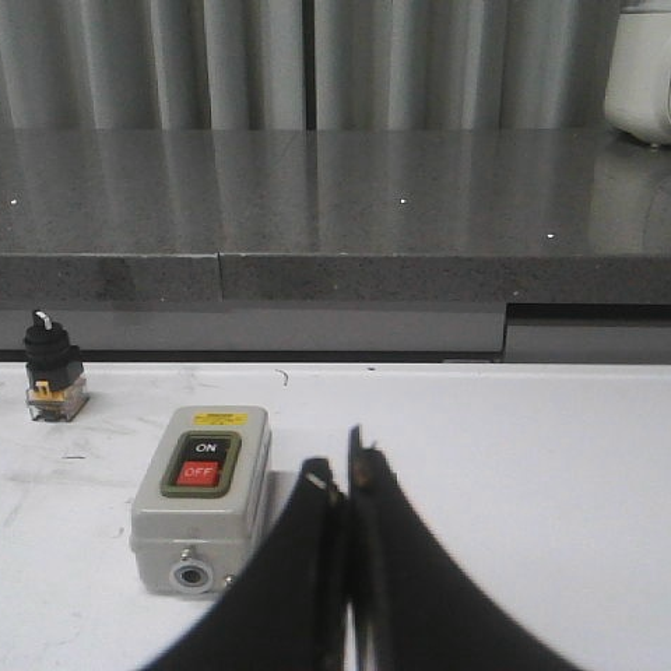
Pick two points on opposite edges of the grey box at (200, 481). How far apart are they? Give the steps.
Actual span ≈ 10.7 cm
Endpoints: (198, 597), (202, 406)
Apparent span = √((202 − 198)² + (597 − 406)²) = 191 px
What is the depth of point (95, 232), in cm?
57.5
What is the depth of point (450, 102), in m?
1.098
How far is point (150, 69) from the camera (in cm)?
110.9
